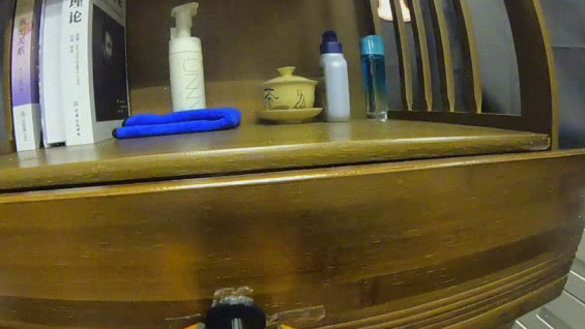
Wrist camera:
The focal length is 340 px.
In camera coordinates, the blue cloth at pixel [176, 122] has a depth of 0.356m.
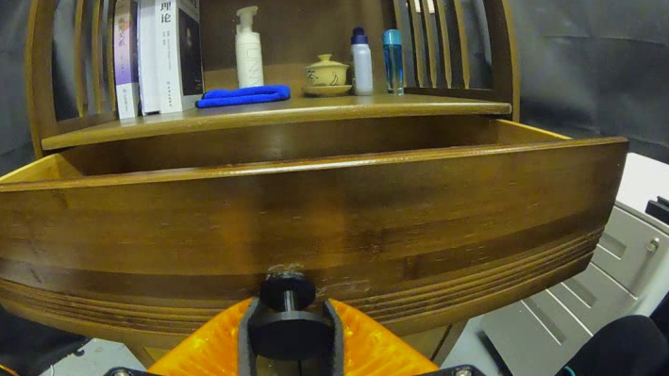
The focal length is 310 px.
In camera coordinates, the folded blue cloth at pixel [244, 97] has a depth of 0.428m.
